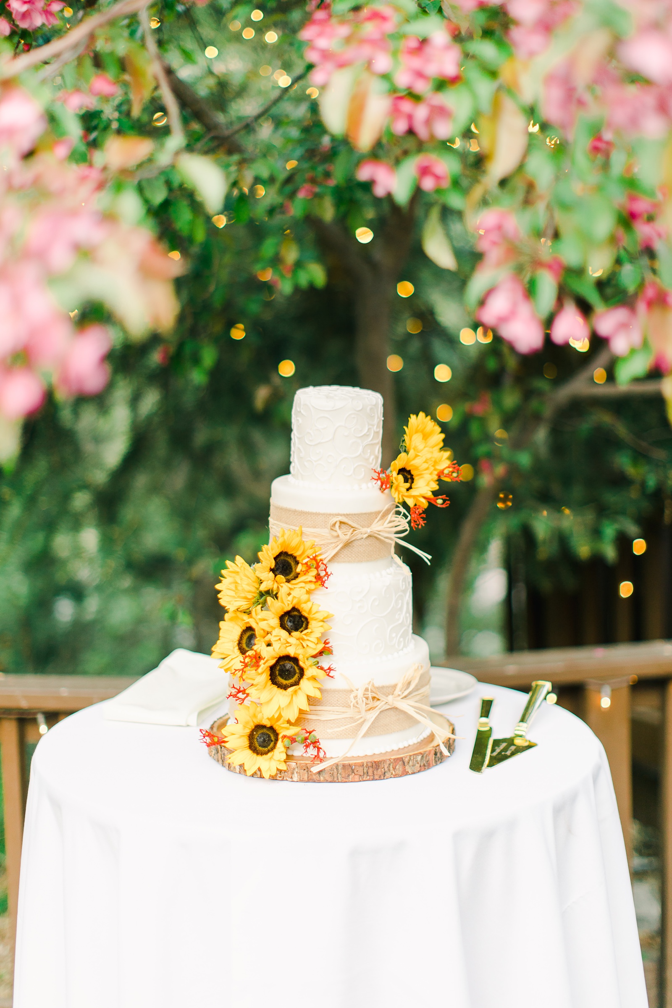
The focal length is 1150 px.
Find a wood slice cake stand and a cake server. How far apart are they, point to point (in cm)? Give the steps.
Wood slice cake stand: pixel (350, 763), depth ≈ 144.7 cm
Cake server: pixel (521, 727), depth ≈ 155.9 cm
Difference across the image ≈ 23.4 cm
Depth difference = 155.9 - 144.7 = 11.2 cm
Total distance = √(difference across the image² + depth difference²) = √(23.4² + 11.2²) = 25.9 cm
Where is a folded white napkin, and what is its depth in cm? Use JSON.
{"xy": [173, 691], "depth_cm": 174.0}
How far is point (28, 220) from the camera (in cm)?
102.8
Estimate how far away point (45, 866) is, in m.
1.496
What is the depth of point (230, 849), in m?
1.315
